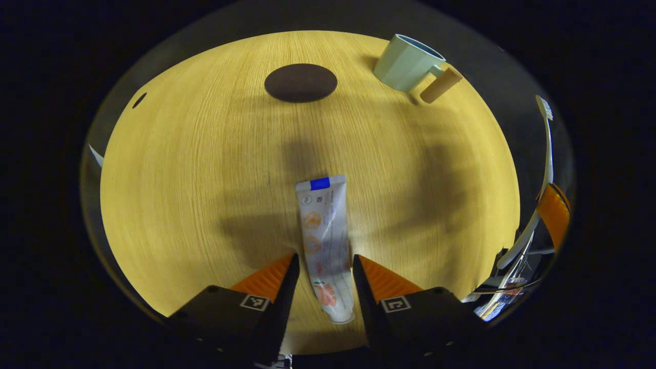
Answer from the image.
1. I want to know how far the spot at pixel <257, 146> is from the camera. Answer in a sentence.
The spot at pixel <257, 146> has a depth from the camera of 15.9 centimeters.
2. What is the distance between the camera and the spot at pixel <288, 177>? Tell me briefly.
The spot at pixel <288, 177> sits 15.8 centimeters from the camera.
3. How much distance separates the camera from the spot at pixel <399, 148>? Answer in a sentence.
Seen from the camera, the spot at pixel <399, 148> lies at a depth of 18.0 centimeters.
4. distance from camera to the spot at pixel <420, 108>? Answer in a sentence.
The spot at pixel <420, 108> appears at a camera distance of 20.1 centimeters.
5. How far is the spot at pixel <375, 79> to the spot at pixel <342, 256>? Answer in a sentence.
The Euclidean distance from the spot at pixel <375, 79> to the spot at pixel <342, 256> measures 29.0 centimeters.
6. So how far away from us is the spot at pixel <375, 79> in this picture? Answer in a sentence.
The spot at pixel <375, 79> appears at a camera distance of 20.3 centimeters.
7. Say whether the spot at pixel <342, 256> is located less than 7.8 centimeters from the camera that shot this.
no
8. What depth would a depth sensor at the camera report for the spot at pixel <264, 185>? Answer in a sentence.
The spot at pixel <264, 185> has a depth from the camera of 15.3 centimeters.
